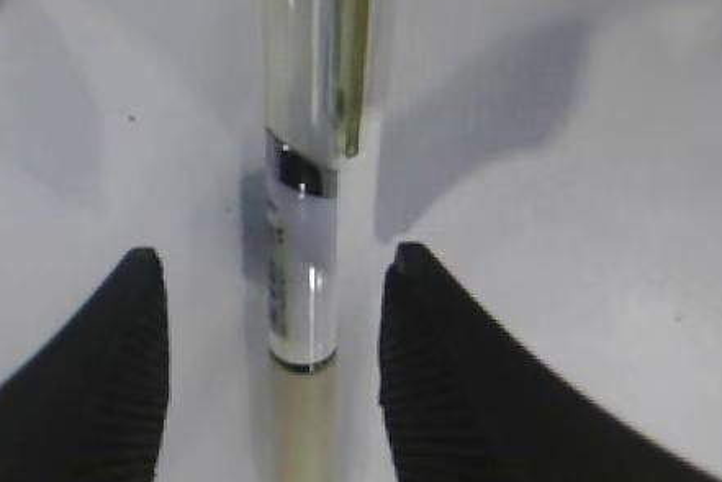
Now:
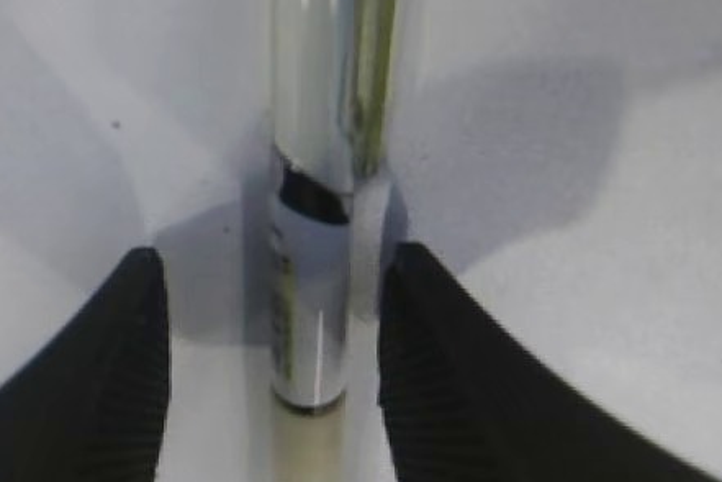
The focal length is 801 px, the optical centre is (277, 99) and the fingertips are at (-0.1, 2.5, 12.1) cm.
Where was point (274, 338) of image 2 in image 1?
[271, 302]
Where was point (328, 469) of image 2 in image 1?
[322, 426]
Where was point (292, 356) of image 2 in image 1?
[287, 318]
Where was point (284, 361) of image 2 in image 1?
[280, 323]
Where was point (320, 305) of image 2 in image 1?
[311, 269]
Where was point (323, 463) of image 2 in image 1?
[318, 421]
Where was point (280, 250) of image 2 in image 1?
[275, 223]
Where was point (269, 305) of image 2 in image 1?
[266, 273]
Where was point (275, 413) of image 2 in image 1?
[274, 373]
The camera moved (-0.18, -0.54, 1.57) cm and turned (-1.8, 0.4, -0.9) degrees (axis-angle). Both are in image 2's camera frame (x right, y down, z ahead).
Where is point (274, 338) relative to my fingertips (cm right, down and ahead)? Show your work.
Same point in image 1: (271, 302)
Lens distortion: small
With the camera's turn undone = (271, 302) rotated by (1.8, -0.4, 0.9) degrees = (263, 275)
Disparity in y = 275 - 338 = -63 px
Pixels from centre = 275 - 99 = 176 px
Depth = (focal length × move down - pixels from centre × move ahead) / disparity = (801 × (-0.54) - 176 × 1.57) / (-63) = (-432.54 - 276.32) / (-63) = -708.86 / (-63) = 11.3 cm
Right of the camera = (x - centre x) × depth / focal length = (274 - 277) × 11.3 / 801 = 0.0 cm
Down from the camera = (y - centre y) × depth / focal length = (338 - 99) × 11.3 / 801 = 3.4 cm
Offset = (right, down, depth) - fingertips = (0.0, 3.4, 11.3) - (-0.1, 2.5, 12.1) = (0.1, 0.9, -0.8) cm
Would the fingertips close on that exact spot? yes
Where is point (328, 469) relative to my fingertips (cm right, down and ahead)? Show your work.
Same point in image 1: (322, 426)
Lens distortion: small
With the camera's turn undone = (322, 426) rotated by (1.8, -0.4, 0.9) degrees = (311, 398)
Disparity in y = 398 - 469 = -71 px
Pixels from centre = 398 - 99 = 299 px
Depth = (focal length × move down - pixels from centre × move ahead) / disparity = (801 × (-0.54) - 299 × 1.57) / (-71) = (-432.54 - 469.43) / (-71) = -901.97 / (-71) = 12.7 cm
Right of the camera = (x - centre x) × depth / focal length = (328 - 277) × 12.7 / 801 = 0.8 cm
Down from the camera = (y - centre y) × depth / focal length = (469 - 99) × 12.7 / 801 = 5.9 cm
Offset = (right, down, depth) - fingertips = (0.8, 5.9, 12.7) - (-0.1, 2.5, 12.1) = (0.9, 3.4, 0.6) cm
Would the fingertips close on that exact spot? no
